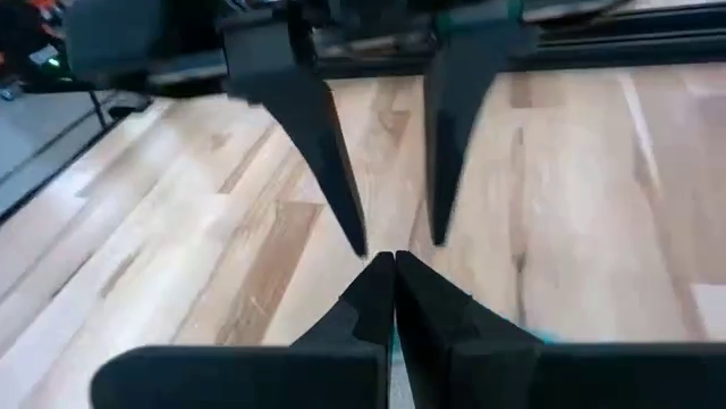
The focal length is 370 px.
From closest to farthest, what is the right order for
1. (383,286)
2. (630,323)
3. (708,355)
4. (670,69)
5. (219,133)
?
(708,355) < (383,286) < (630,323) < (670,69) < (219,133)

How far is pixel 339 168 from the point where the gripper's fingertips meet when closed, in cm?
4.2

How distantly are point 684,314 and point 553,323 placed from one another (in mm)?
58

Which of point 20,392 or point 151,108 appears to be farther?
point 151,108

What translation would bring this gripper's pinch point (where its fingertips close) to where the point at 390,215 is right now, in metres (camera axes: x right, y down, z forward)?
(0.010, -0.012, 0.142)

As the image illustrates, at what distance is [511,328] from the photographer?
0.062m

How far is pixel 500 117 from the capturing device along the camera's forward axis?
30.1 centimetres

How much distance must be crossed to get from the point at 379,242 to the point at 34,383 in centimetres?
22.2

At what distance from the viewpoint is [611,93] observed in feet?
0.959

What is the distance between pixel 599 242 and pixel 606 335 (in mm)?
55

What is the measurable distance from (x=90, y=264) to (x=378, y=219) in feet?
0.737

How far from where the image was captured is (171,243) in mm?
277

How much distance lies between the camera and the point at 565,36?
33.9 centimetres

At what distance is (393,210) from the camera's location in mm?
254

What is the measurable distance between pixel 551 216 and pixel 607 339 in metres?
0.077

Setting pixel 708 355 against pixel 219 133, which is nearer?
pixel 708 355

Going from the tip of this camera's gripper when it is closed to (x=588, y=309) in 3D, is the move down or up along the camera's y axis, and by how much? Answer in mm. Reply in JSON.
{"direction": "down", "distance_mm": 33}

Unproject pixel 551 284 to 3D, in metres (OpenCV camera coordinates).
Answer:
(0.101, 0.042, 0.193)

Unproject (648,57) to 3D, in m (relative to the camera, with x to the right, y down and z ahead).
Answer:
(0.244, -0.125, 0.310)

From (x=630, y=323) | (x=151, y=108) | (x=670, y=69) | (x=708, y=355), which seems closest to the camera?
(x=708, y=355)

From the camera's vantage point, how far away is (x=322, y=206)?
0.271m

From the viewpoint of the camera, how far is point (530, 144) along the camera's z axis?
0.890 ft

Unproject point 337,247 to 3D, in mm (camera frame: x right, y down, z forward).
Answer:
(-15, 27, 241)

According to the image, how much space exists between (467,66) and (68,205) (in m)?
0.385

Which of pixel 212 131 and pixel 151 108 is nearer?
pixel 212 131

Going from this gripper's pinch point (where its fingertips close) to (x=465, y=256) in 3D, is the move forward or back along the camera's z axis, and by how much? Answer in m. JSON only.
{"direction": "forward", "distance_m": 0.107}

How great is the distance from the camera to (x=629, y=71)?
310 mm
